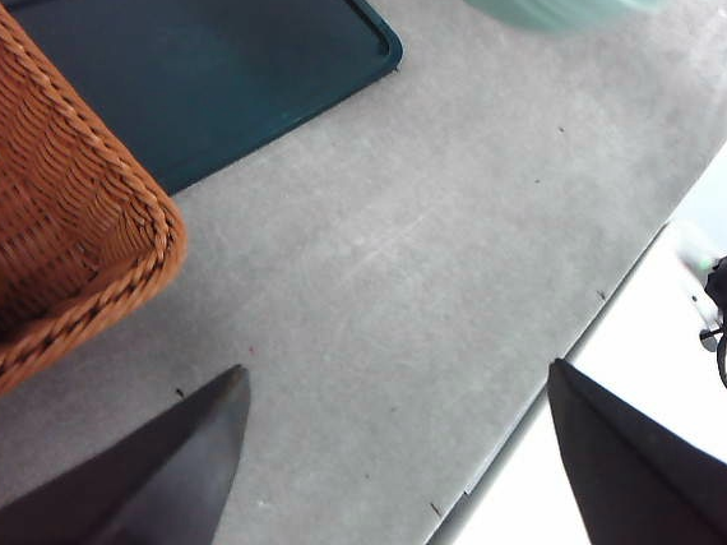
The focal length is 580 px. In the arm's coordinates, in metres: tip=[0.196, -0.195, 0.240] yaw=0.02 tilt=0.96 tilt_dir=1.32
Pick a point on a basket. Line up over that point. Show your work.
Basket: at (83, 235)
Spot straight below the gripper: (253, 506)
Offset right in the picture ≈ -0.107 m
Offset up in the picture ≈ 0.122 m
Picture right, in the arm's axes = (cos(yaw), sin(yaw)) = (cos(0.02), sin(0.02)) = (1.000, 0.020)
Picture up, in the arm's axes = (-sin(yaw), cos(yaw)) = (-0.020, 1.000)
Move = offset right × picture right + offset up × picture up = -0.107 × (1.000, 0.020) + 0.122 × (-0.020, 1.000) = (-0.109, 0.120) m
Goal = tip + move = (0.196, -0.195) + (-0.109, 0.120) = (0.087, -0.075) m
Length of the move = √((-0.109)² + 0.120²) = 0.162 m
Already lined up (within 0.02 m)? 0.162 ≥ 0.02, so no
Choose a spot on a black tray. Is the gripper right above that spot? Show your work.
Black tray: at (205, 46)
Spot straight below the gripper: (253, 506)
Offset right in the picture ≈ -0.071 m
Offset up in the picture ≈ 0.287 m
Picture right, in the arm's axes = (cos(yaw), sin(yaw)) = (cos(0.02), sin(0.02)) = (1.000, 0.020)
Picture up, in the arm's axes = (-sin(yaw), cos(yaw)) = (-0.020, 1.000)
Move = offset right × picture right + offset up × picture up = -0.071 × (1.000, 0.020) + 0.287 × (-0.020, 1.000) = (-0.077, 0.286) m
Goal = tip + move = (0.196, -0.195) + (-0.077, 0.286) = (0.119, 0.091) m
Length of the move = √((-0.077)² + 0.286²) = 0.296 m
Lined up (within 0.02 m)? 0.296 ≥ 0.02, so no
